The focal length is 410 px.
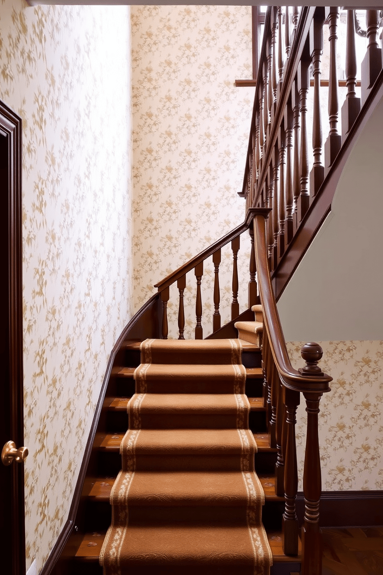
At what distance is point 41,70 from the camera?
64.3 inches

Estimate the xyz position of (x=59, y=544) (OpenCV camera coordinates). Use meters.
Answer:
(-0.57, 1.11, 1.79)

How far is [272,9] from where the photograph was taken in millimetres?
3230

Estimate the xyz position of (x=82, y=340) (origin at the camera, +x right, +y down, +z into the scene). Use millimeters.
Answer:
(-581, 280, 2209)

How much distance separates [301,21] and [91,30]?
128 cm

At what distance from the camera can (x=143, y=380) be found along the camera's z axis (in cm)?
281

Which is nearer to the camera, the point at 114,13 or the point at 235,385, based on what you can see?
the point at 235,385

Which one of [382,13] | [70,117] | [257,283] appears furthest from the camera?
[257,283]

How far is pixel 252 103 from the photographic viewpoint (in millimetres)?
4824

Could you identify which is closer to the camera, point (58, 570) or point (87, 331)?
point (58, 570)

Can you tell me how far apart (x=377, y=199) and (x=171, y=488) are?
1.78m

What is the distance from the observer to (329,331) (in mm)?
3423

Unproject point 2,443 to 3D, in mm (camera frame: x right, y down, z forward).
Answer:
(-592, 489, 1296)

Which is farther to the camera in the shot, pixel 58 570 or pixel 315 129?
pixel 315 129

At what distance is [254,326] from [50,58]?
202 cm

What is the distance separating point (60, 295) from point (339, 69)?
4792 millimetres

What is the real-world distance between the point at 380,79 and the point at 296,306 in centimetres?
178

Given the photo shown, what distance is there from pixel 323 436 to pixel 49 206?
335 cm

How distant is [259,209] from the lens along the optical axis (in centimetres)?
303

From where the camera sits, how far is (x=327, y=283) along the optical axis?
2.70 meters

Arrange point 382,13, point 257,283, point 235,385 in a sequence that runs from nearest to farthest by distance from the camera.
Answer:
point 382,13 → point 235,385 → point 257,283

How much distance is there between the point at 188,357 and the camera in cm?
302

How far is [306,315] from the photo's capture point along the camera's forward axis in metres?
3.15
